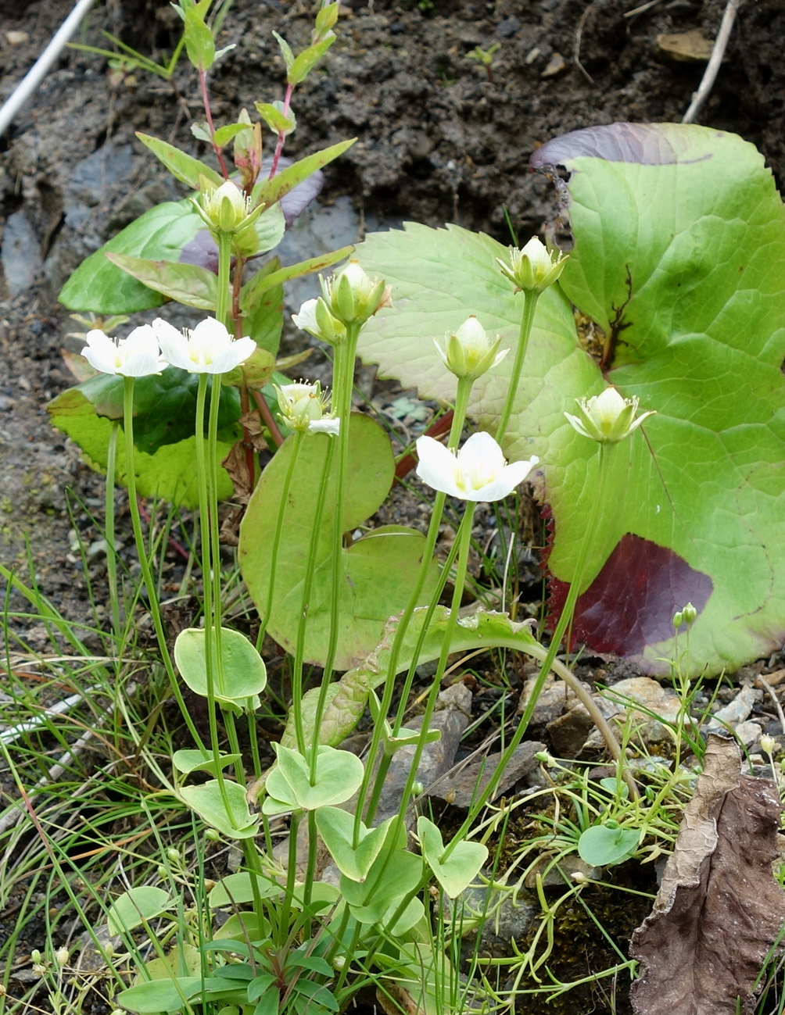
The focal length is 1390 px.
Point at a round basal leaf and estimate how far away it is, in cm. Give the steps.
Pixel: (354, 559)
Edges: (328, 437), (336, 668)
Size in the image = √((336 - 328)² + (668 - 437)²) = 231 px
Actual size ≈ 6.9 cm
Distance from the camera = focal length · actual size / size in the image = 1390 · 6.9 / 231 = 41.5 cm
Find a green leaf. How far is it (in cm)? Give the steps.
Pixel: (379, 661)
Edges: (284, 732), (507, 614)
Size in the image = √((507 - 284)² + (732 - 614)²) = 252 px
Actual size ≈ 6.5 cm
Distance from the camera = focal length · actual size / size in the image = 1390 · 6.5 / 252 = 35.9 cm
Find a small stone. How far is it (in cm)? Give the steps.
Pixel: (685, 47)
Edges: (657, 46), (712, 47)
Size in the image = √((712 - 657)² + (47 - 46)²) = 55 px
Actual size ≈ 2.2 cm
Distance from the camera = focal length · actual size / size in the image = 1390 · 2.2 / 55 = 55.6 cm
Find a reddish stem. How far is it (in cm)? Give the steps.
Pixel: (210, 122)
Edges: (199, 68), (224, 179)
Size in the image = √((224 - 199)² + (179 - 68)²) = 114 px
Actual size ≈ 3.5 cm
Distance from the camera = focal length · actual size / size in the image = 1390 · 3.5 / 114 = 42.7 cm
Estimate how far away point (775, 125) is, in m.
0.53
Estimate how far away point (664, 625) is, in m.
0.43
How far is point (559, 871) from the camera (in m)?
0.37
